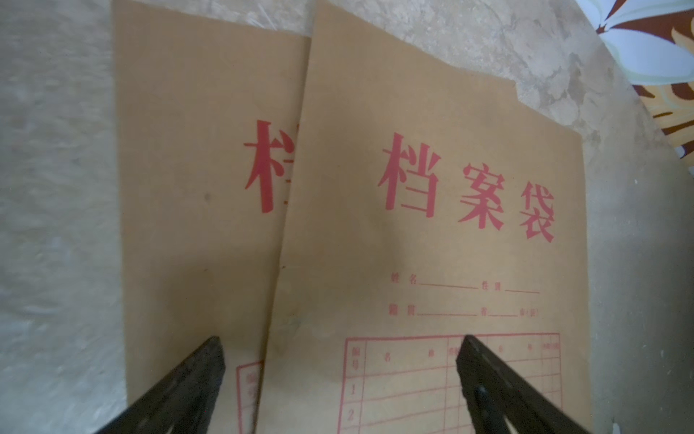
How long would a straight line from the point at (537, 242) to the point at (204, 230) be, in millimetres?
215 millimetres

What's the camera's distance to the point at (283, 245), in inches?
4.4 inches

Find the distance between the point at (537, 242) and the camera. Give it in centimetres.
17.8 centimetres

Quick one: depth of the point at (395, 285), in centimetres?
13.0 centimetres

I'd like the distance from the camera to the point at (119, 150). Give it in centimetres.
9.3 centimetres

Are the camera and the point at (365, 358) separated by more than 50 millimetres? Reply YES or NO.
YES

